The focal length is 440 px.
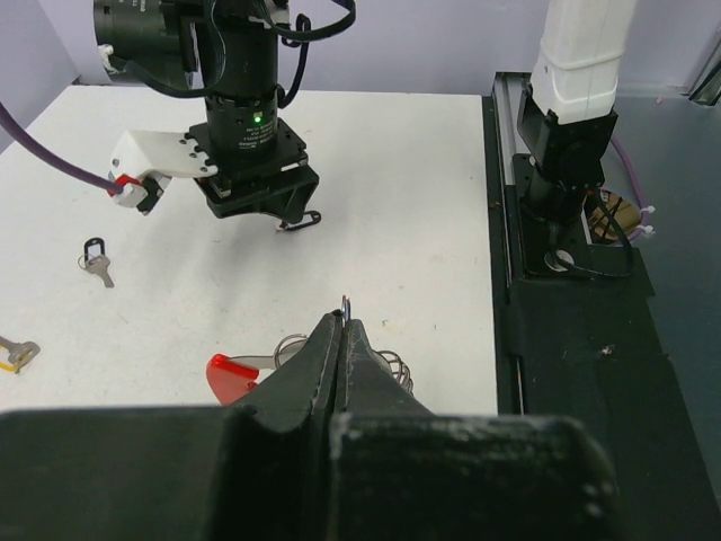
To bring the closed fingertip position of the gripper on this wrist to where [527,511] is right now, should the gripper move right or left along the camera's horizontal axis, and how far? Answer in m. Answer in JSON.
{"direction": "right", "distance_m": 0.016}

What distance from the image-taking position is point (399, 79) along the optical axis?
2.380ft

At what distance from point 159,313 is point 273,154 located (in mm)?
213

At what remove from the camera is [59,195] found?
0.581 metres

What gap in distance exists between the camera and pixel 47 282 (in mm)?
492

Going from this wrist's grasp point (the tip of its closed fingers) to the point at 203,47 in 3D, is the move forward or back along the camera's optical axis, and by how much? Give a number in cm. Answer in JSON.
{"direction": "forward", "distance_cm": 15.3}

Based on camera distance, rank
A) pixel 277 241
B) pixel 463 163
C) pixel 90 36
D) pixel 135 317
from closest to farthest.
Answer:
pixel 135 317, pixel 277 241, pixel 463 163, pixel 90 36

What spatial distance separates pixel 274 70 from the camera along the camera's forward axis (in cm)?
32.2

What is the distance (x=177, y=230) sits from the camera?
20.92 inches

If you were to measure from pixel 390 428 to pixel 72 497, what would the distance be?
0.88 inches

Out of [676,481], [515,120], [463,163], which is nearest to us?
[676,481]

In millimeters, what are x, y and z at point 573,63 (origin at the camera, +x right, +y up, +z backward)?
(172, 168, -349)

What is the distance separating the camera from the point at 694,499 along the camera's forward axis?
33.1 centimetres

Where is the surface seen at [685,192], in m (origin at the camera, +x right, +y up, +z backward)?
(0.397, 0.101, -0.531)

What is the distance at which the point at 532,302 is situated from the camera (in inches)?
17.58

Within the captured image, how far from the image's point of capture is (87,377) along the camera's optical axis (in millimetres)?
419

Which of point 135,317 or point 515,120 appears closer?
point 135,317

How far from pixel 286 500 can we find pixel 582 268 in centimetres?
47.1

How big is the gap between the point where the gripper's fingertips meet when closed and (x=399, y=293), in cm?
31.5

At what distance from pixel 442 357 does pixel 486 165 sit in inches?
11.39

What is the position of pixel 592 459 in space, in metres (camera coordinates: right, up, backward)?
(0.017, -0.013, -0.031)

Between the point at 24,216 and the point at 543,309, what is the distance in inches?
24.93

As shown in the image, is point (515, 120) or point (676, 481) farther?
point (515, 120)

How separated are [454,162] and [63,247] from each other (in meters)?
0.496

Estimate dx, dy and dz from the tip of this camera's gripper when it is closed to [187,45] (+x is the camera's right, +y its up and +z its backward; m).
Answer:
(-0.110, 0.172, -0.146)

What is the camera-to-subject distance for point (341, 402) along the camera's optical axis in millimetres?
79

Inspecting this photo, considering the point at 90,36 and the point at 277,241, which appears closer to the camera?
the point at 277,241
